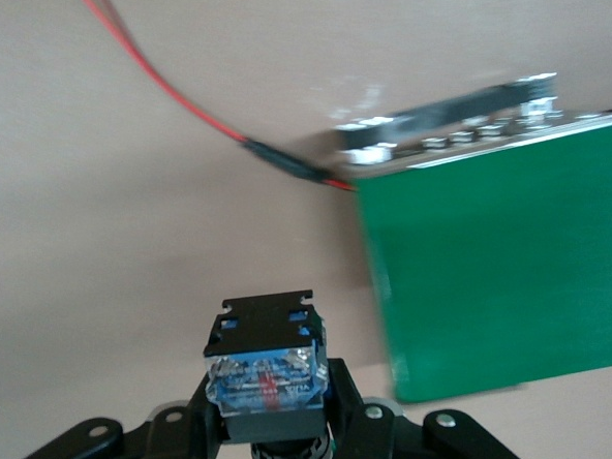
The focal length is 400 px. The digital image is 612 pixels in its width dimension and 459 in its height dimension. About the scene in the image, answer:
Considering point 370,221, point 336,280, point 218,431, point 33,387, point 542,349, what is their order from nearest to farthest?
point 218,431 < point 370,221 < point 542,349 < point 336,280 < point 33,387

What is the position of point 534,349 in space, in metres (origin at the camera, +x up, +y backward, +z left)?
(-0.072, -0.238, -0.137)

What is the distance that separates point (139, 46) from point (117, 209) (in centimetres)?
10.6

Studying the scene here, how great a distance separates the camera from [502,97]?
21.1cm

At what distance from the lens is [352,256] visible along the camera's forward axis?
11.45 inches

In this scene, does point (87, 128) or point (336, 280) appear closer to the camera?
point (87, 128)

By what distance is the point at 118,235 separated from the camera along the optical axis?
0.917 ft

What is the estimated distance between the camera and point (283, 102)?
25.2 centimetres

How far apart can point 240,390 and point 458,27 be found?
23.7 centimetres

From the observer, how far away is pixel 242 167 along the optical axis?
266 mm

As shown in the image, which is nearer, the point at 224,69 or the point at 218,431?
the point at 218,431

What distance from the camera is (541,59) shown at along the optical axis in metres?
0.248

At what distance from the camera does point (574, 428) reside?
35.4cm

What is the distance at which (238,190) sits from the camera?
0.890 ft

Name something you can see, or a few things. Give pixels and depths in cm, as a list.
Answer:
- button [268, 368]: 11.6 cm

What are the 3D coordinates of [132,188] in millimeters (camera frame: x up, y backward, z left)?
(28, -268, 117)

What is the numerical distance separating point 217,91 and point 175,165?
0.184ft

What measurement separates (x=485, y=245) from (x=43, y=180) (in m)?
0.279
